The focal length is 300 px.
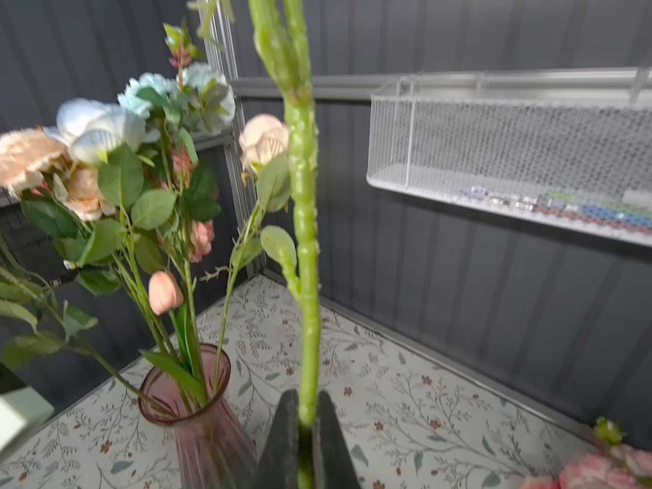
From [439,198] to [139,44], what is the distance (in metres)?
0.579

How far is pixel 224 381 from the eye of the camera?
1.078 ft

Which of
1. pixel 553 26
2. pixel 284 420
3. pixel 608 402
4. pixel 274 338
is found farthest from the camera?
pixel 274 338

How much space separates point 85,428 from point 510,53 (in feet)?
2.752

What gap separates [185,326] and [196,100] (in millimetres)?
253

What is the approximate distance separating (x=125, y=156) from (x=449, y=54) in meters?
0.419

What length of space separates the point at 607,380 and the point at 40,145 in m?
0.762

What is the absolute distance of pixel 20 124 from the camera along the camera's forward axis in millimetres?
420

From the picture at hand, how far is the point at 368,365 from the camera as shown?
1.957 ft

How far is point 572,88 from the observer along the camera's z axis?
13.43 inches

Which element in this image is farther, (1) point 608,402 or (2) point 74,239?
(1) point 608,402

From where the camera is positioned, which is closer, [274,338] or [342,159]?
[342,159]

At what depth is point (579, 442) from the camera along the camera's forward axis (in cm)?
48.1

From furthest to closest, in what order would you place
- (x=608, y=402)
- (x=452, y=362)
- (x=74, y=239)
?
(x=452, y=362) → (x=608, y=402) → (x=74, y=239)

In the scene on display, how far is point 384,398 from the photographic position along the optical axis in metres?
0.541

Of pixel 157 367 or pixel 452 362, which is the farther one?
pixel 452 362

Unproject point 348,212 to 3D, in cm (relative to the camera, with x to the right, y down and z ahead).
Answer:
(4.4, -6.3, 63.4)

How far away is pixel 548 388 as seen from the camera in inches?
20.98

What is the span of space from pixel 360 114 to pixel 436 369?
464 millimetres

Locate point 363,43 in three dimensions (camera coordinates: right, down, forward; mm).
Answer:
(58, -298, 471)

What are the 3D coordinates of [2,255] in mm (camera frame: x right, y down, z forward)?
(-297, 10, 255)

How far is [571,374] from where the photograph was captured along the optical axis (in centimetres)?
50.1

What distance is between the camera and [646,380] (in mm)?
444
